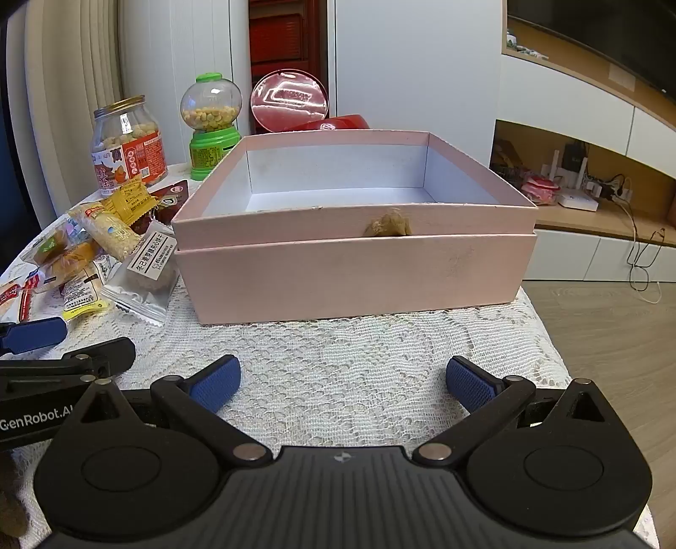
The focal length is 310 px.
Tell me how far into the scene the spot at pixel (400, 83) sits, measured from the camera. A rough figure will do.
From the lens, the spot at pixel (400, 83) is about 26in away.
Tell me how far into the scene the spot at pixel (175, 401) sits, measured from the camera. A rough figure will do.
From the lens, the spot at pixel (175, 401) is about 3in away.
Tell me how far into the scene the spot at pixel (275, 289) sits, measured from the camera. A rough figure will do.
From the lens, the spot at pixel (275, 289) is about 6in away.
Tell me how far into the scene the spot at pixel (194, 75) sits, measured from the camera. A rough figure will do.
From the lens, the spot at pixel (194, 75) is about 21in away.
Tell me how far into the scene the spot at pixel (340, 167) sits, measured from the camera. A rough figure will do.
From the lens, the spot at pixel (340, 167) is about 13in away.
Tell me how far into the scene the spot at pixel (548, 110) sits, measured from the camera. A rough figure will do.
From the lens, the spot at pixel (548, 110) is about 26in away.
